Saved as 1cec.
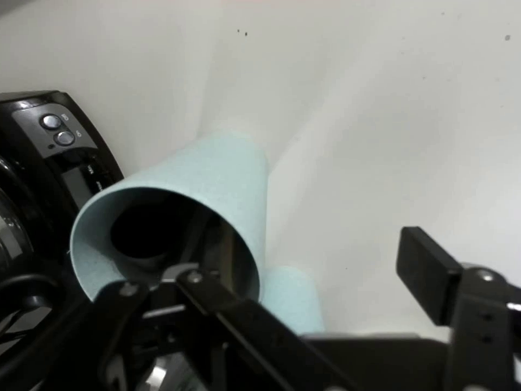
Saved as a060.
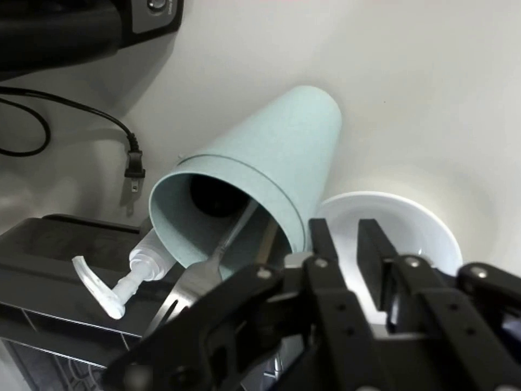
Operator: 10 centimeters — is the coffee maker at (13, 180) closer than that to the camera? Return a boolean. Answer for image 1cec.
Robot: False
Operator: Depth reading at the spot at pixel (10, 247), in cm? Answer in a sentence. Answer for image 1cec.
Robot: It's 24.8 centimeters away.
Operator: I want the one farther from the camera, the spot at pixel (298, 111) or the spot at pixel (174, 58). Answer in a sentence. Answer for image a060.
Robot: It would be the spot at pixel (174, 58).
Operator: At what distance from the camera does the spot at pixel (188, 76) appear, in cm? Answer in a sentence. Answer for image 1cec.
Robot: It's 26.2 centimeters away.
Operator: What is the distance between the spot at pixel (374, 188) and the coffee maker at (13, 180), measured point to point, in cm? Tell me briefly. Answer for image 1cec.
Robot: Close to 24.0 centimeters.
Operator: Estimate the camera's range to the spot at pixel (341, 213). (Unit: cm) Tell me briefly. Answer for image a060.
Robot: 33.1 centimeters from the camera.
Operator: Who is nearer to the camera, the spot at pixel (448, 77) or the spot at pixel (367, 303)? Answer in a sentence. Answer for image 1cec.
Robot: The spot at pixel (448, 77) is closer to the camera.
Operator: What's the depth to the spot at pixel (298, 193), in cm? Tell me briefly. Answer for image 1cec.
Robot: 28.6 centimeters or so.
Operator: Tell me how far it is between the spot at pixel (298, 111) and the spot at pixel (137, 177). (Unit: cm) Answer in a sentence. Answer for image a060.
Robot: My estimate is 21.5 centimeters.
